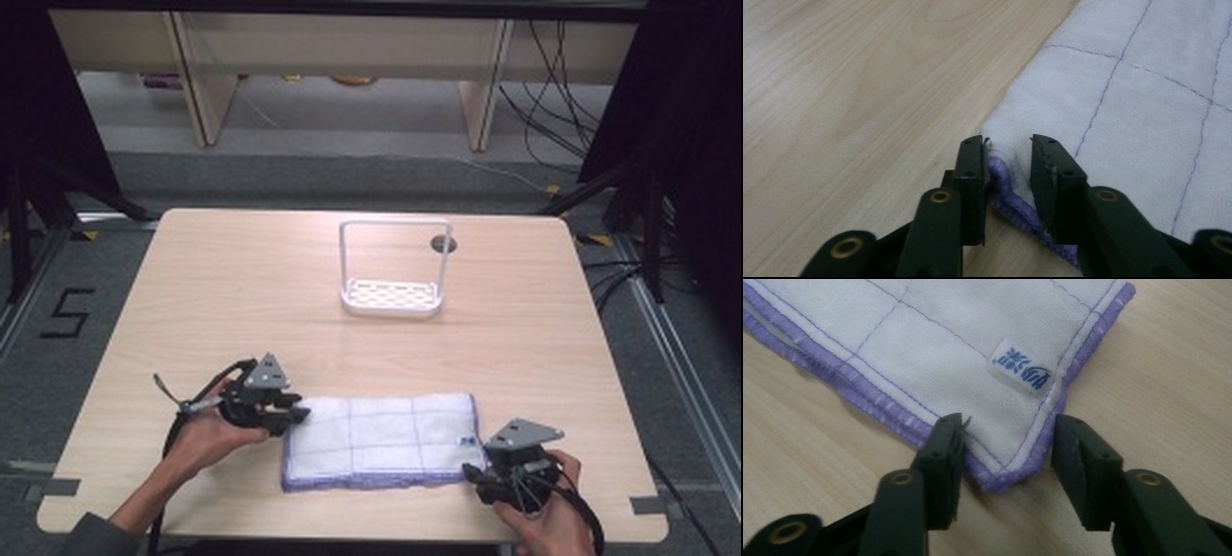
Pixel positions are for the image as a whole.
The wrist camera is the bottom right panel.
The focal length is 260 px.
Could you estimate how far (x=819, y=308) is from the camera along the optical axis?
0.129 meters

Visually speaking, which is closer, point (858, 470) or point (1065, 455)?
point (1065, 455)

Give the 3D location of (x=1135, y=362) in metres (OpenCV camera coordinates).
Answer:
(0.074, -0.027, 0.130)

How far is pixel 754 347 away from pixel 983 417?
123mm

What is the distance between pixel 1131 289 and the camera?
12.2 centimetres

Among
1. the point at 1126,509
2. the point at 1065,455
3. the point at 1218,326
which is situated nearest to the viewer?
the point at 1126,509

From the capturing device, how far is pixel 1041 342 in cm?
12.0

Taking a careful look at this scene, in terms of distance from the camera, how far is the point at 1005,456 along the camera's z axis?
10.5 centimetres

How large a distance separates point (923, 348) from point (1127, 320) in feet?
0.357

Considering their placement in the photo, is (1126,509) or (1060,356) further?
(1060,356)

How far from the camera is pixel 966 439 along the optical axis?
9.4 cm

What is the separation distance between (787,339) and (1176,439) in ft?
0.616

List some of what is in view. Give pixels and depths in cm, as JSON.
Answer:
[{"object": "small blue-printed label", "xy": [1022, 366], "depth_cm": 11.7}]

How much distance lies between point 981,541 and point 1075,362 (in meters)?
0.085

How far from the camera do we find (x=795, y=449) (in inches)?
4.35

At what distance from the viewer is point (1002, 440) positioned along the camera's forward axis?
105 millimetres

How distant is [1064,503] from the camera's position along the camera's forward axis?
0.345ft

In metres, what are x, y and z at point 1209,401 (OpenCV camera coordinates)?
(0.105, -0.008, 0.124)
